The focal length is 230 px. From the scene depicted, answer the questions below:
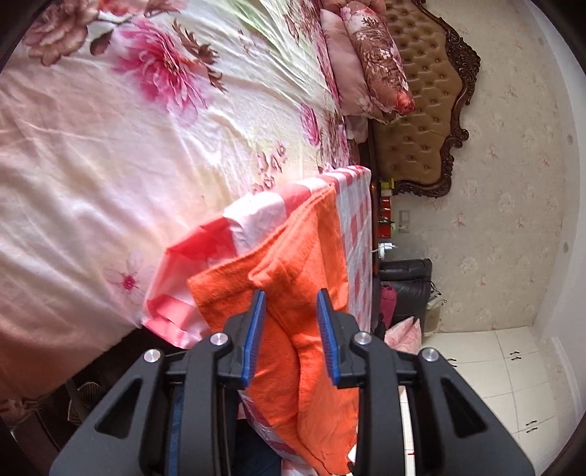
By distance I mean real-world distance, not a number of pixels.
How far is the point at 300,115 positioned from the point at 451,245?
1611 millimetres

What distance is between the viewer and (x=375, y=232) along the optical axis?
123.2 centimetres

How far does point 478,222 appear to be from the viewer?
1308 mm

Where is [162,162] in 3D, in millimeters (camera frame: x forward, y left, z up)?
(184, 127, 75)

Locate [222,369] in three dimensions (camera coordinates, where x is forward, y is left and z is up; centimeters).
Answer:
(6.2, 2.3, -4.2)

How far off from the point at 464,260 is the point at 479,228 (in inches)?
11.75

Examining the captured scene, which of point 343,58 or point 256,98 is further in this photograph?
point 343,58

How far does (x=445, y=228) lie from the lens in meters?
1.451

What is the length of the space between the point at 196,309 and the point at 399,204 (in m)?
1.669

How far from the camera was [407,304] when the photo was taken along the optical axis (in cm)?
136.8

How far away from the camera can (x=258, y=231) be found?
13.1 centimetres

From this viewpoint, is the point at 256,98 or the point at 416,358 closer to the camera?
the point at 416,358

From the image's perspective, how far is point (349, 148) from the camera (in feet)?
3.542

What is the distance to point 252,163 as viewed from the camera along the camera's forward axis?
12.95 inches

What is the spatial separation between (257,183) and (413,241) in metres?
1.599

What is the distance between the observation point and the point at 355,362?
6.6cm

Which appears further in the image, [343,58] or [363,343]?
[343,58]
